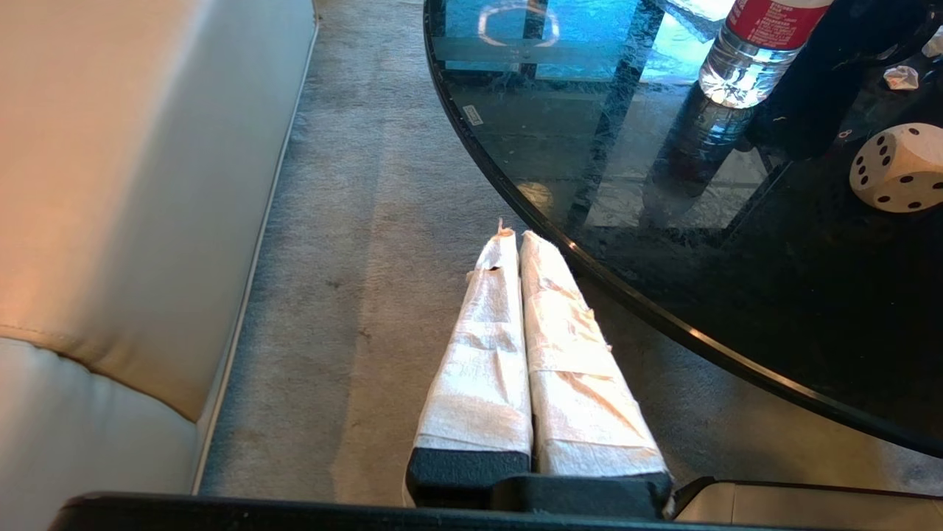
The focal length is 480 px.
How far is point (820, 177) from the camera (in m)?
0.388
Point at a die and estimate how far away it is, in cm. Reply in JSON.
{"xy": [897, 167], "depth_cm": 34.0}
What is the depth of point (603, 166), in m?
0.386
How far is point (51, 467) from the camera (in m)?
0.319
